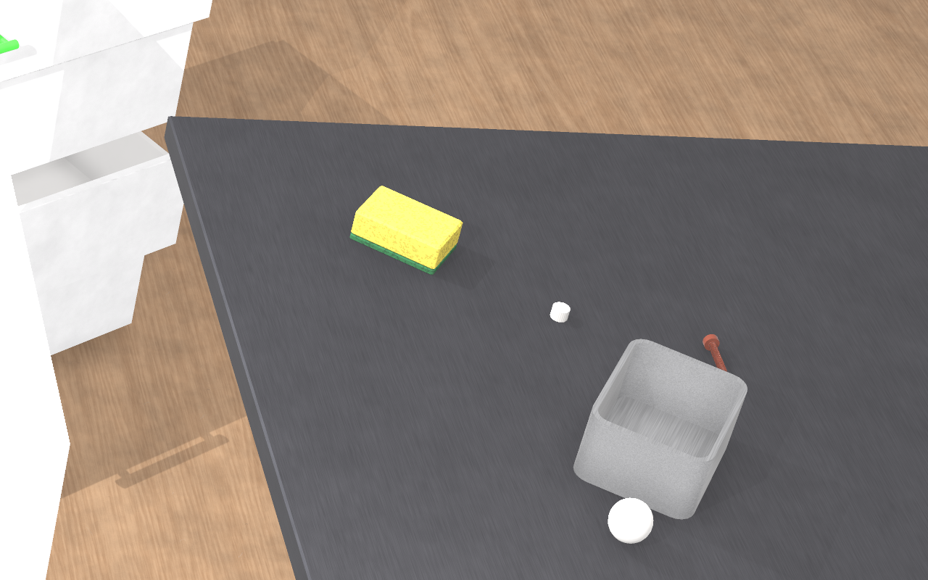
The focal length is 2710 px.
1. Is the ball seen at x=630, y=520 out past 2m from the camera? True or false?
True
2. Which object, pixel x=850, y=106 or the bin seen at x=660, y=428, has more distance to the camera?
I'd go with pixel x=850, y=106.
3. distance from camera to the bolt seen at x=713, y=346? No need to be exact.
Roughly 2.6m from the viewpoint.
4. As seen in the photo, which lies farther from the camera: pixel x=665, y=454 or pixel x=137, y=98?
It's pixel x=137, y=98.
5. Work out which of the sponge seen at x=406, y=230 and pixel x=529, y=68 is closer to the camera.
The sponge seen at x=406, y=230, it seems.
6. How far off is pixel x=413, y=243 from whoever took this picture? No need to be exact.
Looks like 2.6m.
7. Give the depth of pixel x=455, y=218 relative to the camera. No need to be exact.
Estimated at 2.7m.
